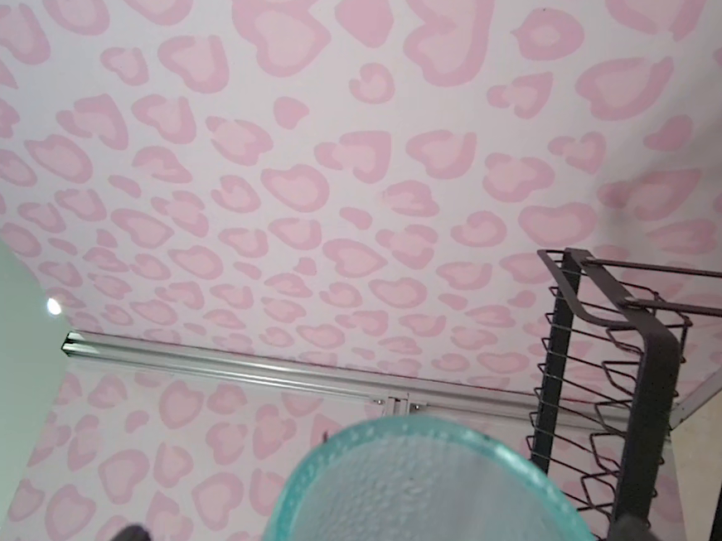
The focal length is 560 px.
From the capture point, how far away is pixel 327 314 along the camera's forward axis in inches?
30.42

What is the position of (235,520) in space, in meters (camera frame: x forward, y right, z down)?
(0.821, -0.180, 0.333)

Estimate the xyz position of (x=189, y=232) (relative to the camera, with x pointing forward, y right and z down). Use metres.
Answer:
(0.678, -0.207, -0.045)

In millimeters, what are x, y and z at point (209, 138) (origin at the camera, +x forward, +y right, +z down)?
(543, -148, -122)

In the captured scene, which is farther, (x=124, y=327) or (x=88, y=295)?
(x=124, y=327)

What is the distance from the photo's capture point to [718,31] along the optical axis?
35.7 centimetres

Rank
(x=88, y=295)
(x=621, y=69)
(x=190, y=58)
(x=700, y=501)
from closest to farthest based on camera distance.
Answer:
1. (x=621, y=69)
2. (x=190, y=58)
3. (x=700, y=501)
4. (x=88, y=295)

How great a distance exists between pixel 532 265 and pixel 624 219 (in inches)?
4.39

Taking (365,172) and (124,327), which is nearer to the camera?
(365,172)

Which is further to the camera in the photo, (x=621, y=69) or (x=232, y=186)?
(x=232, y=186)

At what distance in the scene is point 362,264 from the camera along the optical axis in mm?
665

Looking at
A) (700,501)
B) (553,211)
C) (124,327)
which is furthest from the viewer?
(124,327)

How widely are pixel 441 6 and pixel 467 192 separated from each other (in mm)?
186

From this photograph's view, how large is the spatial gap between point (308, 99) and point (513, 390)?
0.566m

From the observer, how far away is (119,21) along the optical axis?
0.451m

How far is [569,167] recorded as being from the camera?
1.571 ft

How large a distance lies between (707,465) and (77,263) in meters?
0.855

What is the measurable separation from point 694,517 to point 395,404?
41.2 cm

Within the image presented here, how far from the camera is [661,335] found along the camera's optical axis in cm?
29.6

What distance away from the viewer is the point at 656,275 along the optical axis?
576 millimetres

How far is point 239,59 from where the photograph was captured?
1.501ft

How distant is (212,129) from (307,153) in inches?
3.69

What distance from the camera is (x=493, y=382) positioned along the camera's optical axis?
0.851 m
